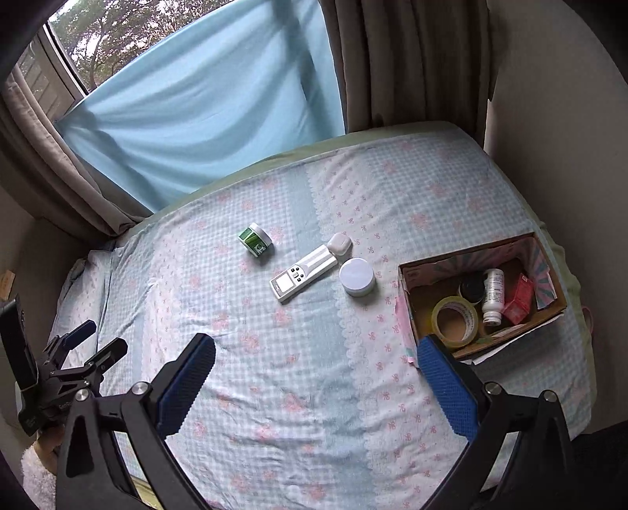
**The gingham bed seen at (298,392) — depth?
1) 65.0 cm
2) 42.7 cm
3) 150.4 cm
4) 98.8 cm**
2

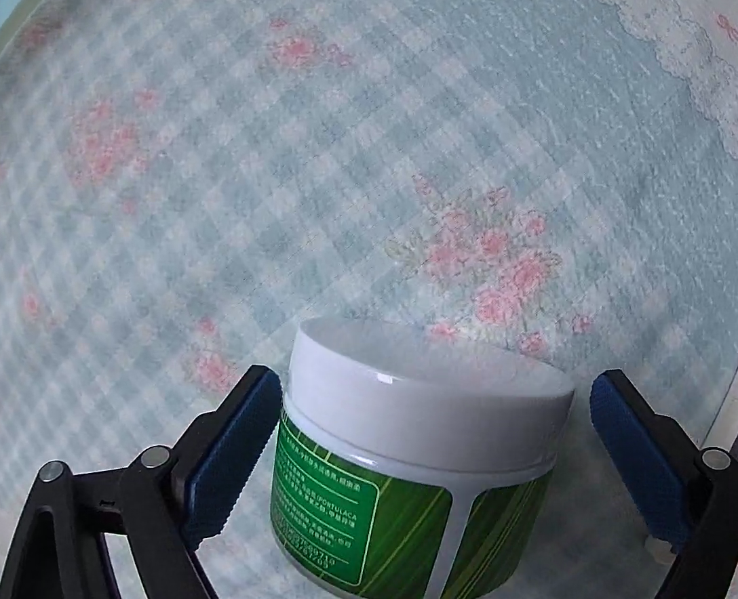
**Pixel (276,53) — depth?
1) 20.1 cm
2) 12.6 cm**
2

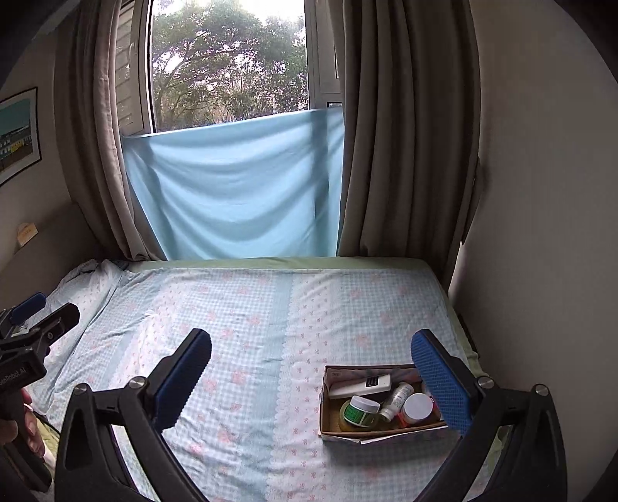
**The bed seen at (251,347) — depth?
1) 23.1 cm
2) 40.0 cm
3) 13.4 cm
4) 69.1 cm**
4

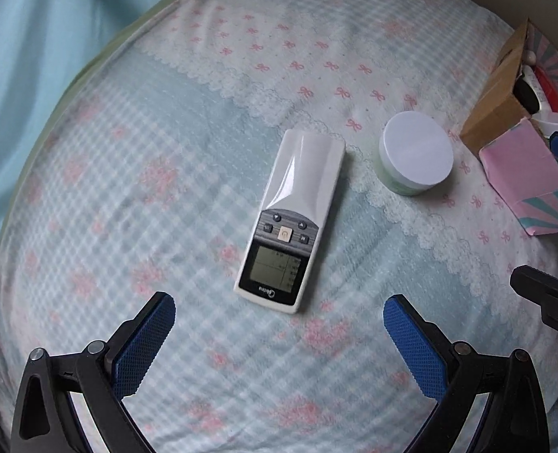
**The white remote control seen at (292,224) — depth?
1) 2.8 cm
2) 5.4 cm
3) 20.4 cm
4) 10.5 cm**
3

